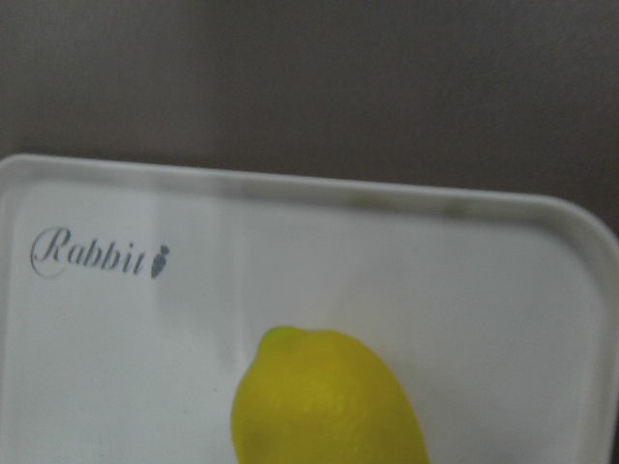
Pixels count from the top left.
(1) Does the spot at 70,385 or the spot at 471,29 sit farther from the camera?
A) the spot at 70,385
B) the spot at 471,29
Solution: A) the spot at 70,385
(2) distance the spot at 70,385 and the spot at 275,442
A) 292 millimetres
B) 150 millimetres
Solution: B) 150 millimetres
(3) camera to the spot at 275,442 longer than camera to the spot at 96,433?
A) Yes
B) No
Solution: B) No
